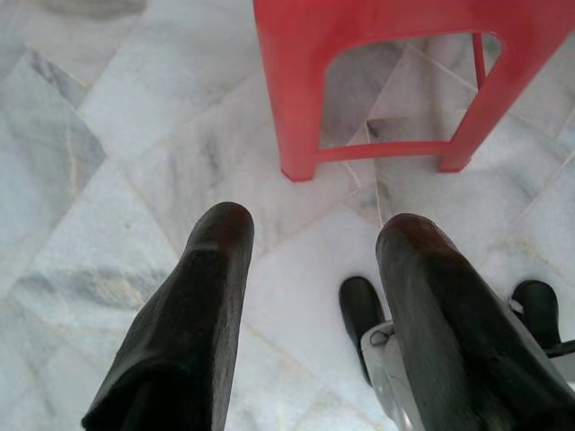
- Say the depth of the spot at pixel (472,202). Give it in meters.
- ~0.662 meters.
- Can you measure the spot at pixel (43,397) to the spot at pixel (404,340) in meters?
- ~0.898 meters.
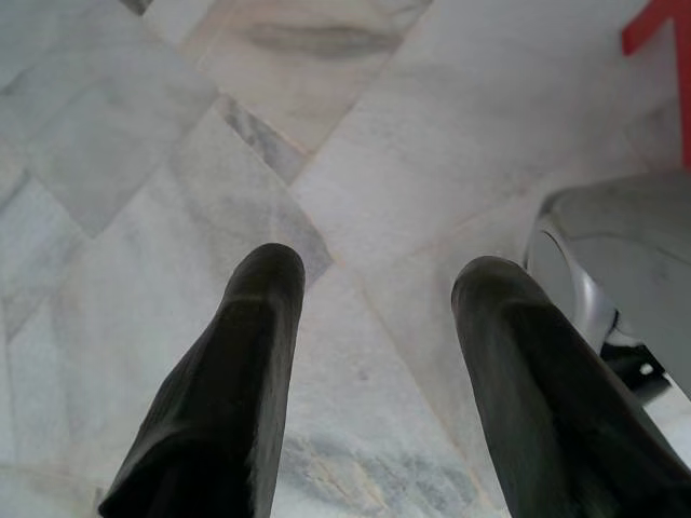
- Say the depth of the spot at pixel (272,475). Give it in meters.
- ~0.075 meters.
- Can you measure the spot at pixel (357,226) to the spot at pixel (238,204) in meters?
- ~0.187 meters.
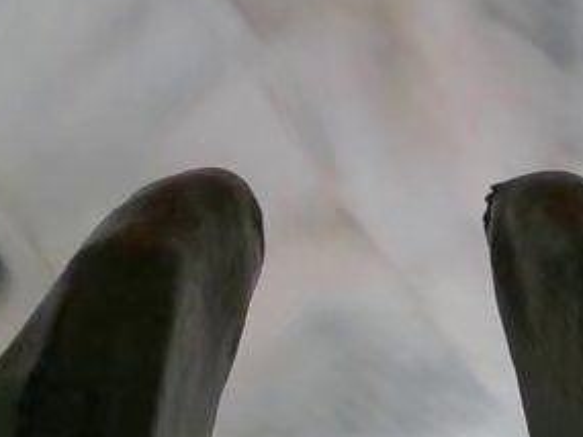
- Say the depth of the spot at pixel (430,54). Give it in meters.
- ~0.836 meters.
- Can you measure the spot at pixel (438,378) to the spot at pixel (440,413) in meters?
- ~0.030 meters.
